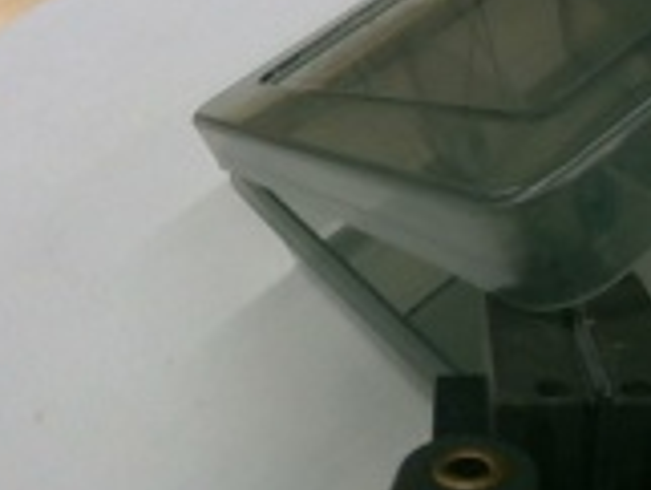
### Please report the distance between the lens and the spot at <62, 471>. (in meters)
0.207 m

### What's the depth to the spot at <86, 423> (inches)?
8.4 in

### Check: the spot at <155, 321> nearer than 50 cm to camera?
Yes

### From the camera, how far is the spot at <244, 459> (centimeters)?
19.4 cm

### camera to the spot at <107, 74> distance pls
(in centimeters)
30.1 cm

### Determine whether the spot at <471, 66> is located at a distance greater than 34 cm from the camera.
No

